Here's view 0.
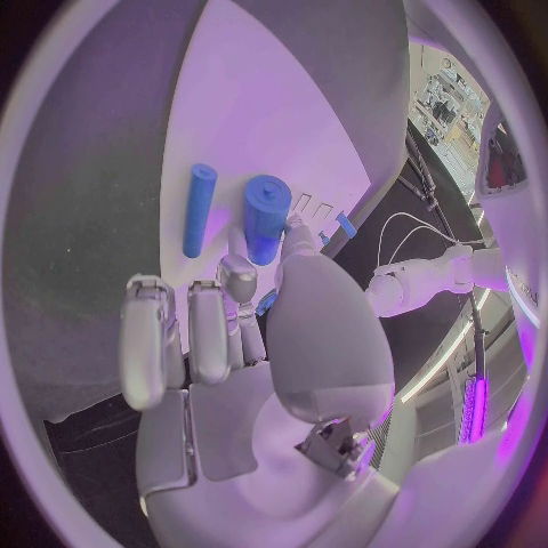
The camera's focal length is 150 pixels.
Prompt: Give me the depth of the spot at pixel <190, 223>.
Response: I'd say 0.082 meters.

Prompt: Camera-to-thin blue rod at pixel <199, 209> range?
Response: About 0.077 meters.

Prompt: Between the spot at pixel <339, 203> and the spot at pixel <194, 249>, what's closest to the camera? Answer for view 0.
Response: The spot at pixel <194, 249> is closer to the camera.

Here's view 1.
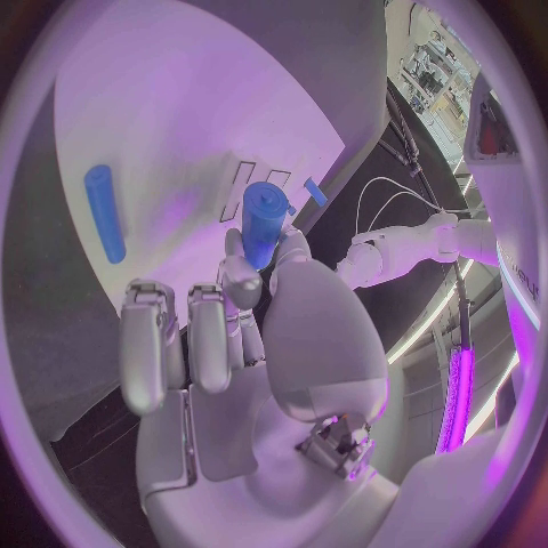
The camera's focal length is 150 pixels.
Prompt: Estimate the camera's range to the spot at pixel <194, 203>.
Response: It's roughly 0.116 meters from the lens.

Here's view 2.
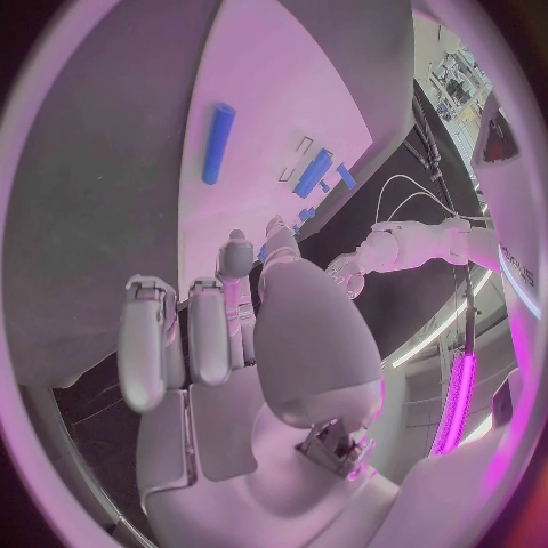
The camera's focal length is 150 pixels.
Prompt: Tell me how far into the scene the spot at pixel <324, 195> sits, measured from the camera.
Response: Somewhere near 0.369 meters.

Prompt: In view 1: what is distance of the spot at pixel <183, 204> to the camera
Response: 0.107 meters.

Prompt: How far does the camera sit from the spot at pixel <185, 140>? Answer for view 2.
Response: Looks like 0.083 meters.

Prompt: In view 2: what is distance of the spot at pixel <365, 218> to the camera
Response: 0.640 meters from the camera.

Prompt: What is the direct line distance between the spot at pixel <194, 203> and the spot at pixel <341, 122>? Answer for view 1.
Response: 0.239 meters

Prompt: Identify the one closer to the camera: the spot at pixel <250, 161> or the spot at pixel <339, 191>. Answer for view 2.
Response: The spot at pixel <250, 161> is nearer the lens.

